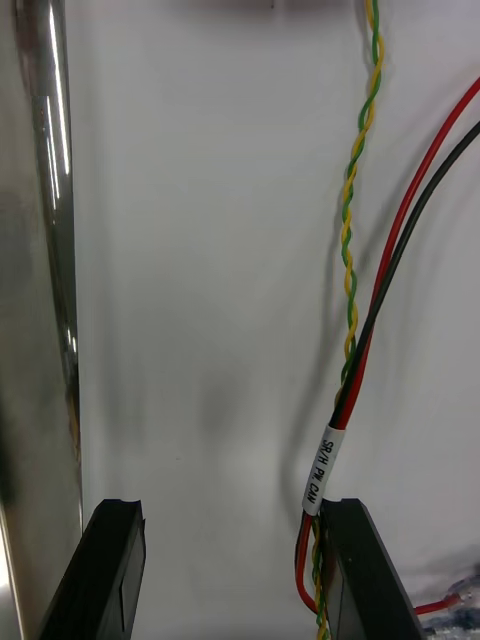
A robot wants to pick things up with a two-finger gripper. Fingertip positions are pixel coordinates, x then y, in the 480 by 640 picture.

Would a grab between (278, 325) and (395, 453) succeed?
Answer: Yes

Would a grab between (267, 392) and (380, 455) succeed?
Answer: Yes

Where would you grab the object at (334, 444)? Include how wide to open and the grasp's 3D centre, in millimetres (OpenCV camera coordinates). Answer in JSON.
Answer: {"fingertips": [[289, 381], [387, 415]], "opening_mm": 29, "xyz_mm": [29, 22, 108]}

